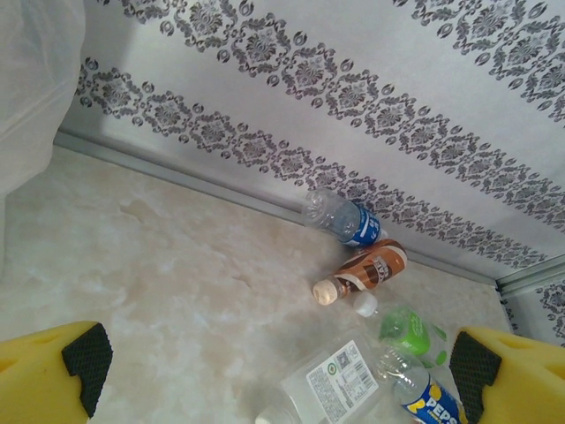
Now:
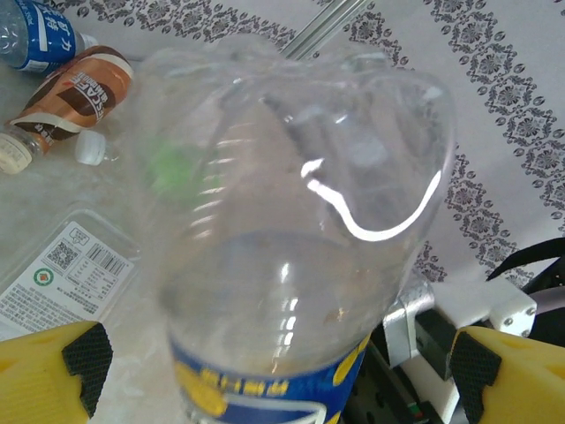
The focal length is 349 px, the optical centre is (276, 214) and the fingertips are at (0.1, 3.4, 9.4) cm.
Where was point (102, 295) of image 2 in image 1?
[357, 398]
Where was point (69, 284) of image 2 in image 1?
[342, 380]
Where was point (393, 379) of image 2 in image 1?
out of view
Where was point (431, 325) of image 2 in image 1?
out of view
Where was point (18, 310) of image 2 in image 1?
[317, 383]
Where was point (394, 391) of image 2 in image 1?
out of view
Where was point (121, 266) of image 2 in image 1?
[370, 383]
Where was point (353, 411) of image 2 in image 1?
out of view
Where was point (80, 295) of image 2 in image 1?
[346, 391]
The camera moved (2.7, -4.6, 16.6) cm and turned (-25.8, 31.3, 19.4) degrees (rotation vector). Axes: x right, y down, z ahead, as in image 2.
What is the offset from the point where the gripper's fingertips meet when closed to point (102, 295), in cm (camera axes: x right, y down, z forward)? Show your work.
Same point in image 1: (357, 398)
Lens distortion: small
With the camera's turn undone = (357, 398) rotated by (25.8, -31.3, -19.4) degrees = (189, 224)
Shift in x = 189 - 102 = 87 px
Pixels from centre = 189 - 276 = -87 px
Depth = (focal length * move right - pixels from centre * move ahead) / shift = (349 * 2.7 - (-87) * 16.6) / 87 = (942.3 - (-1444.2)) / 87 = 2386.5 / 87 = 27.4 cm
Right of the camera = (x - centre x) * depth / focal length = (102 - 276) * 27.4 / 349 = -13.7 cm
Down from the camera = (y - centre y) * depth / focal length = (295 - 214) * 27.4 / 349 = 6.4 cm
From the fingertips = (right, down, depth) - fingertips = (-13.7, 6.4, 27.4) - (0.1, 3.4, 9.4) = (-13.8, 3.0, 18.0) cm
Would the fingertips close on that exact spot? no
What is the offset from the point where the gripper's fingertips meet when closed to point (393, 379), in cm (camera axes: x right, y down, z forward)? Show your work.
Same point in image 1: out of view, so can't triangulate
Depth by eye ~ 16.2 cm
Right of the camera = (x - centre x) * depth / focal length = (393 - 276) * 16.2 / 349 = 5.4 cm
Down from the camera = (y - centre y) * depth / focal length = (379 - 214) * 16.2 / 349 = 7.7 cm
From the fingertips = (right, down, depth) - fingertips = (5.4, 7.7, 16.2) - (0.1, 3.4, 9.4) = (5.3, 4.3, 6.8) cm
Would the fingertips close on that exact spot? no
